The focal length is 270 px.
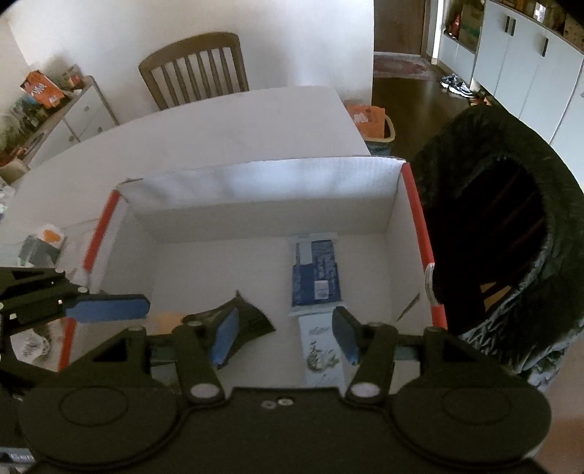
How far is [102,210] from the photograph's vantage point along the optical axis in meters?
0.38

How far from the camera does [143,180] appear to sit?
22.7 centimetres

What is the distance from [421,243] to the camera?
16.6cm

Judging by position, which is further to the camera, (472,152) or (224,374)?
(472,152)

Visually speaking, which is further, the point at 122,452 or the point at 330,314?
the point at 330,314

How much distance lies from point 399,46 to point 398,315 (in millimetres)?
3006

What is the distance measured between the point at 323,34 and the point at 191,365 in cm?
121.9

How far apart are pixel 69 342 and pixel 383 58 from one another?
116.21 inches

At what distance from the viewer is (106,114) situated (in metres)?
1.01

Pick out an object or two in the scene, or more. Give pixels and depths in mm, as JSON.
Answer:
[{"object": "dark packet", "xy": [251, 321], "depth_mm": 236}, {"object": "blue packet", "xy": [315, 273], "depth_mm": 250}, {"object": "black-lined bin", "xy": [503, 226], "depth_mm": 410}, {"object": "wooden chair", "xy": [195, 69], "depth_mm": 948}]

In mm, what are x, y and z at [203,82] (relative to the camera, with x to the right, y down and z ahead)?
(-363, -740, 1003)

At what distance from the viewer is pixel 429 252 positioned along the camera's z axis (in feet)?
0.52

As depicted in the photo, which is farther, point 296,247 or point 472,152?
point 472,152

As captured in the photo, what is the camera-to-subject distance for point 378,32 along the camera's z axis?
6.302 feet

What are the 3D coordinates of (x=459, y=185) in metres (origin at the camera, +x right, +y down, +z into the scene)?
(0.347, -0.128, 0.452)

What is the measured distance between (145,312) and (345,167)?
0.619 feet

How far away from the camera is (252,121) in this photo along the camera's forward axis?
0.43m

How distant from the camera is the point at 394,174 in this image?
20.9 cm
